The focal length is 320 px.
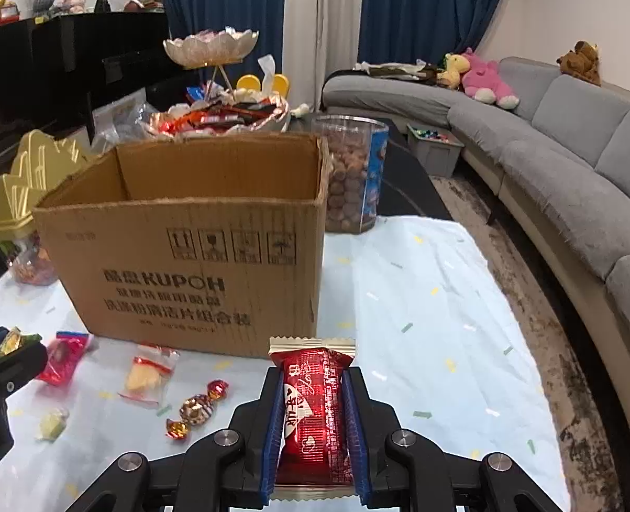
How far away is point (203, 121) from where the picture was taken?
1.630 ft

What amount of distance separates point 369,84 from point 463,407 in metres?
1.90

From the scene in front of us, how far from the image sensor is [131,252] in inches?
7.86

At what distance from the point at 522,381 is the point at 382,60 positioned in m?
2.66

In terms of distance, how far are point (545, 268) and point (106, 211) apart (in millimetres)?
1371

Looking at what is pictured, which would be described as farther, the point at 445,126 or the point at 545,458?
the point at 445,126

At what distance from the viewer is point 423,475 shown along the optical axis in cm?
5.5

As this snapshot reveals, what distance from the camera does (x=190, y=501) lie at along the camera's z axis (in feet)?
0.15

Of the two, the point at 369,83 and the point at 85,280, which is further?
the point at 369,83

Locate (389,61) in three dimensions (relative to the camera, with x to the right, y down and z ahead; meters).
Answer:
(0.598, -1.606, 2.251)

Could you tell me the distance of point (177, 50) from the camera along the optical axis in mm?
492

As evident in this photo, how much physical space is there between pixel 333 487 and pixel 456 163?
1902 millimetres

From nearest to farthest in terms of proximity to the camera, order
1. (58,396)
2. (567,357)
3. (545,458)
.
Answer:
(545,458)
(58,396)
(567,357)

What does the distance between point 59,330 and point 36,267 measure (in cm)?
11.9

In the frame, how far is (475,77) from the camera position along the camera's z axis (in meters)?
1.85

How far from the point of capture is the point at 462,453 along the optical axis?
196 mm

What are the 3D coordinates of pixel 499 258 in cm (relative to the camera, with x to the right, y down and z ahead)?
(70.0, -0.5, 109.1)

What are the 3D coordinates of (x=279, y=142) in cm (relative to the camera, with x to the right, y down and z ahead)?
(-3.3, -11.0, 29.7)

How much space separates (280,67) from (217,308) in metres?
2.55

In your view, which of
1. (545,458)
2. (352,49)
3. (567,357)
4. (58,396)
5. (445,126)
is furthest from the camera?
(352,49)

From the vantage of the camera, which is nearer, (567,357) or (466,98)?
(567,357)

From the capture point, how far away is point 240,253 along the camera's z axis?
0.20m

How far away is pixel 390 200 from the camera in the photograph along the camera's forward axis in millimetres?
525
